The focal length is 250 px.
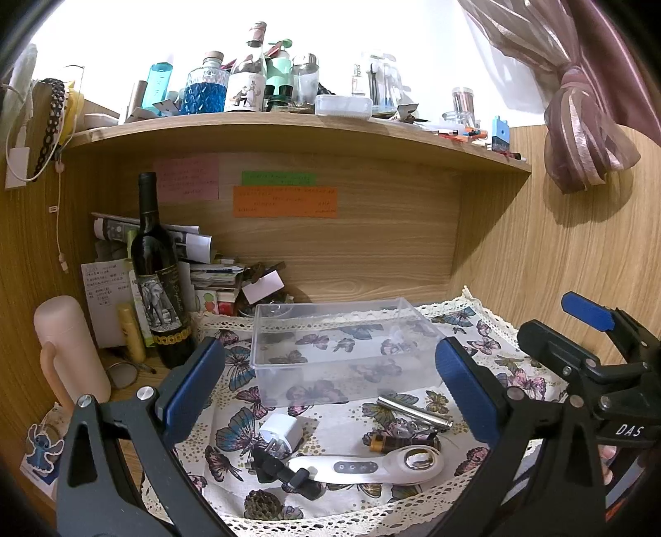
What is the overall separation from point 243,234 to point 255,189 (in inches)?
3.60

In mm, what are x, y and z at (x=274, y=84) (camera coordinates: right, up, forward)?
(-93, 303, 334)

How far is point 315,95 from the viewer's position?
0.34 metres

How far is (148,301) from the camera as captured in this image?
0.908ft

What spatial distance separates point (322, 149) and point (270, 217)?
16.3cm

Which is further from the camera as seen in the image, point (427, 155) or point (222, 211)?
point (222, 211)

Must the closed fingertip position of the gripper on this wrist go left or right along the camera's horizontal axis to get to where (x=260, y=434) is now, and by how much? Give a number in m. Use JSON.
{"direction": "left", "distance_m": 0.079}

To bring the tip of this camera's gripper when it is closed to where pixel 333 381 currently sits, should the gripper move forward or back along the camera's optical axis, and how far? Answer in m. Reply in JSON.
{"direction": "forward", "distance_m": 0.145}

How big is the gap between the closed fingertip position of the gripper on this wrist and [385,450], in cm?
18.7

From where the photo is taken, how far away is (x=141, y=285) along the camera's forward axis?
0.27 metres

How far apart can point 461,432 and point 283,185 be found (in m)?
0.49

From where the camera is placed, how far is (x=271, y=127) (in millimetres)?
253

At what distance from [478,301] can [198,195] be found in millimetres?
623

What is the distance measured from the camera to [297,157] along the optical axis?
454 millimetres

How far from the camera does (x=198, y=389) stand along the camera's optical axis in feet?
0.25

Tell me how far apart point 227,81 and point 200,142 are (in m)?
0.10

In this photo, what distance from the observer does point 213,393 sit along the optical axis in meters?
0.28

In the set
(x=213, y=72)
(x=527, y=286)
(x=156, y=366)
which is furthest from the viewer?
(x=527, y=286)

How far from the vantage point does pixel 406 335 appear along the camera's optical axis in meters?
0.42

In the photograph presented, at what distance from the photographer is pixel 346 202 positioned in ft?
1.65

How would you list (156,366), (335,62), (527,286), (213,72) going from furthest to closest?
(335,62) → (527,286) → (156,366) → (213,72)

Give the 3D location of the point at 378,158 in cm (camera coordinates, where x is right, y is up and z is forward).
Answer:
(10.1, 22.5, 48.7)

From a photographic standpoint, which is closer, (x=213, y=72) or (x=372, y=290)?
(x=213, y=72)

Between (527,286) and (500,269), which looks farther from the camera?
(500,269)

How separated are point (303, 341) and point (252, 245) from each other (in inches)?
8.33

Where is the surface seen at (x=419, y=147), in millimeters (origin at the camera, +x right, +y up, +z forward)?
(129, 172, 321)

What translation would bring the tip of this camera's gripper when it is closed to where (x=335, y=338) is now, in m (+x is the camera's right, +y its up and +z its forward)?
(0.010, -0.092, 0.307)
